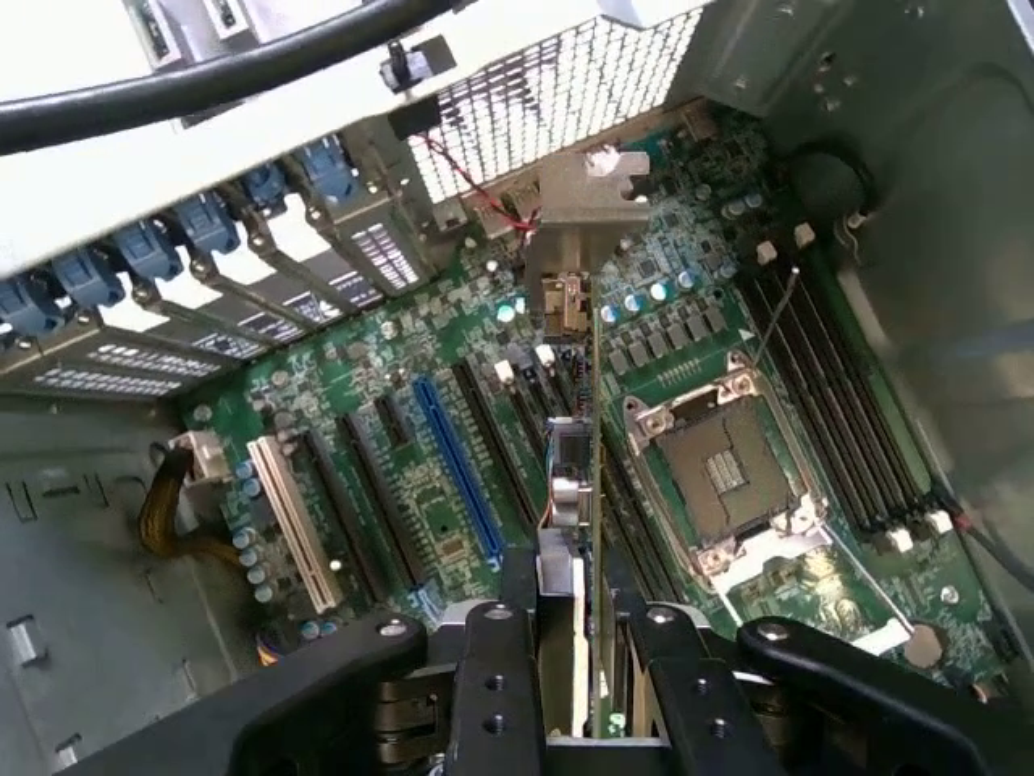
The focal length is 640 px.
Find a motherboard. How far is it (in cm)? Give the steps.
Pixel: (766, 484)
Edges: (268, 655), (882, 378)
Size in the image = sqrt((882 - 268)**2 + (655 - 378)**2) = 674 px
True size ~ 31.4 cm
Depth = focal length * true size / size in the image = 640 * 31.4 / 674 = 29.8 cm
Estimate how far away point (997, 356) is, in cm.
23.5
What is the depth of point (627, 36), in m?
0.210
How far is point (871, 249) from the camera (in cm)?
28.4
